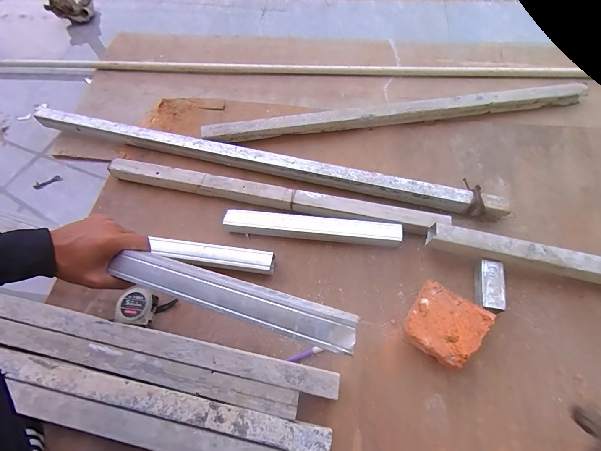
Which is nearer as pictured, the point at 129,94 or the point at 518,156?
the point at 518,156

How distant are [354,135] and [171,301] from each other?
540 mm

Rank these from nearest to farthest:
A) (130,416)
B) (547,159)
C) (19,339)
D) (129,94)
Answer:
(130,416) < (19,339) < (547,159) < (129,94)

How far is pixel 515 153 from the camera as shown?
0.673 meters

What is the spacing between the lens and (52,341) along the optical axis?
1.667 feet

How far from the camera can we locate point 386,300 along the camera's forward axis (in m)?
0.544

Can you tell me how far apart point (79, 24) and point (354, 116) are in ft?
3.393

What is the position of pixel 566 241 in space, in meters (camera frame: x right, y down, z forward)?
(0.511, 0.031, 0.574)

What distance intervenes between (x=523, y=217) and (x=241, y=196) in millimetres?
578

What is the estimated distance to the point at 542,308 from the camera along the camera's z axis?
52.1 cm

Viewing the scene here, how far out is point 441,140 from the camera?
2.320ft

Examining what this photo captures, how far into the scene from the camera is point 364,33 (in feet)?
3.042

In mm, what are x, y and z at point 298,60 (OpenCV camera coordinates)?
(-7, -499, 905)

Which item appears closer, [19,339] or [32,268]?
[32,268]

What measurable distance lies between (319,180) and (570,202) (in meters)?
0.516

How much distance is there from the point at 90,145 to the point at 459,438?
98.8cm

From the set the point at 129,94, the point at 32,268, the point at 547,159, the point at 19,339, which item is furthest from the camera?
the point at 129,94

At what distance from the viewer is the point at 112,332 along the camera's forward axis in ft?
1.650

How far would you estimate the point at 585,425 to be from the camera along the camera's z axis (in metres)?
0.245

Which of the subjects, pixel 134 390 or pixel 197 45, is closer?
pixel 134 390

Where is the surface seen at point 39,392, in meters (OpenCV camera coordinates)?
(-0.413, 0.264, 0.473)

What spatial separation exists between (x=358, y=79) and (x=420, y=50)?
0.214m

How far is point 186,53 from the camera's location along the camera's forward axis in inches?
34.82
